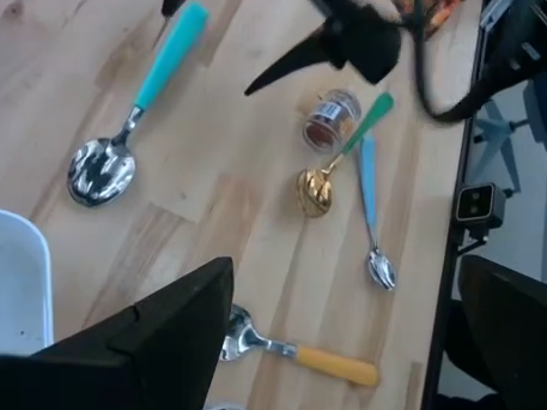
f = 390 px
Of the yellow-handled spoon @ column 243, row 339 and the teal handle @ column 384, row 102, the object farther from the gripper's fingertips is the teal handle.
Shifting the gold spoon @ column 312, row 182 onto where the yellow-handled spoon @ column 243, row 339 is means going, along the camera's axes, 5 cm to the left, 12 cm down and 5 cm back.
